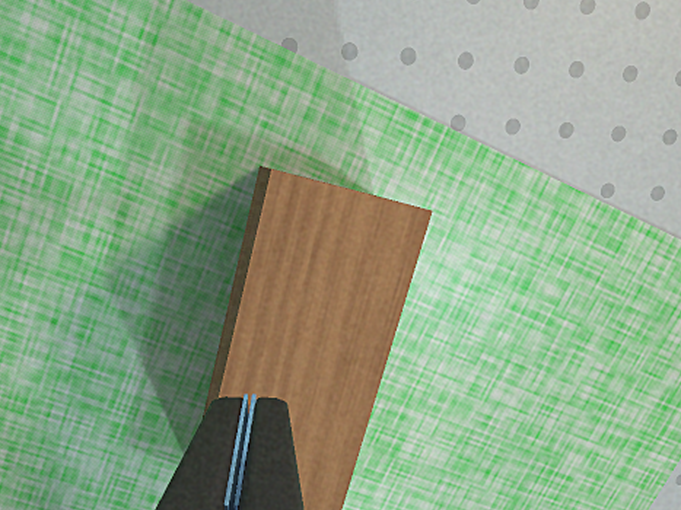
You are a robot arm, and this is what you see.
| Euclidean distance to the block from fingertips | 6 cm |
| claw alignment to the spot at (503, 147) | right: 8 cm / up: 2 cm |
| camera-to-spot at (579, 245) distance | 22 cm |
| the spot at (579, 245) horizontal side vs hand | right |
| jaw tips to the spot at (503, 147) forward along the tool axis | 14 cm |
